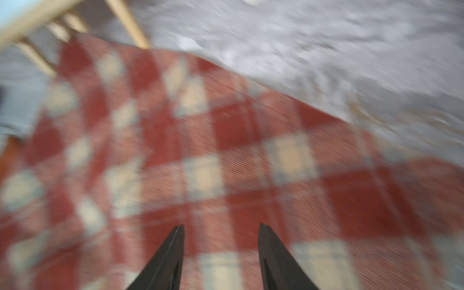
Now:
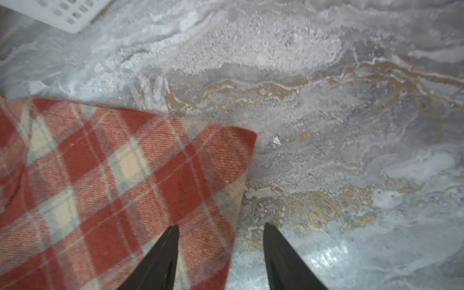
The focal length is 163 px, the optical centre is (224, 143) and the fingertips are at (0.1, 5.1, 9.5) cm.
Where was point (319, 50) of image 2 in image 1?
out of view
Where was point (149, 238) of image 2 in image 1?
[303, 239]
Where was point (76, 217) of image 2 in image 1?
[221, 186]
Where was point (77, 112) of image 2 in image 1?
[240, 85]
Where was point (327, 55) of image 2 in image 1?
out of view
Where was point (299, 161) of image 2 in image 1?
out of view
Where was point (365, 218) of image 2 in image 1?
out of view
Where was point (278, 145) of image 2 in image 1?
out of view
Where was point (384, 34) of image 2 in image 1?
out of view
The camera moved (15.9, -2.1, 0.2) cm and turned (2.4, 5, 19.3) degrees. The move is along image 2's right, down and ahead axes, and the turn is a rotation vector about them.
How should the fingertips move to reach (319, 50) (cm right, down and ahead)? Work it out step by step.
Match in image 1: out of view, so can't triangulate
Estimated depth ≈ 14.4 cm
Right of the camera ≈ 8.4 cm
Down from the camera ≈ -7.7 cm
Offset = (right, down, depth) - fingertips = (8.4, -7.7, 14.4) - (0.1, 5.1, 9.5) = (8.3, -12.8, 4.9) cm
Is that point where the fingertips would close? no
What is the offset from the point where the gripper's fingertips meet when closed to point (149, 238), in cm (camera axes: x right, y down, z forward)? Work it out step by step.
Match in image 1: (303, 239)
Lens distortion: small
With the camera's turn undone = (303, 239) rotated by (-2.4, -5, -19.3) degrees = (315, 215)
Parallax in x = 315 - 149 = 166 px
Pixels from centre = 315 - 224 = 91 px
Depth = (focal length · move right - pixels from centre · move ahead) / parallax = (163 · 15.9 - 91 · 0.2) / 166 = (2591.7 - 18.2) / 166 = 2573.5 / 166 = 15.5 cm
Right of the camera ≈ -7.1 cm
Down from the camera ≈ 8.5 cm
Offset = (right, down, depth) - fingertips = (-7.1, 8.5, 15.5) - (0.1, 5.1, 9.5) = (-7.2, 3.4, 6.0) cm
Is that point where the fingertips would close? no
